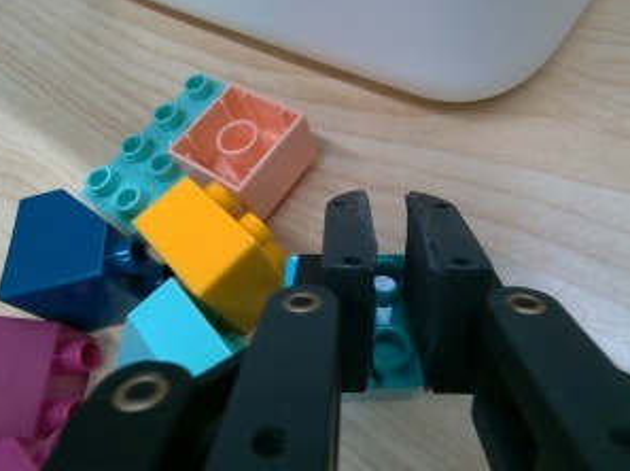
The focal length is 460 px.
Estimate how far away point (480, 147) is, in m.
0.150
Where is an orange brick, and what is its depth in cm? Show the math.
Position in the image: (211, 249)
Edges: (184, 285), (236, 219)
Size in pixels = sqrt((236 - 184)^2 + (285 - 219)^2) = 84 px
Physical size: about 2.0 cm
Depth = focal length * physical size / size in pixels = 460 * 2.0 / 84 = 11.0 cm
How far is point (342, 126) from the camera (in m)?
0.165
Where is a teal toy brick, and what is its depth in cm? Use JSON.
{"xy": [389, 355], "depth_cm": 9.1}
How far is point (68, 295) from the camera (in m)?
0.119
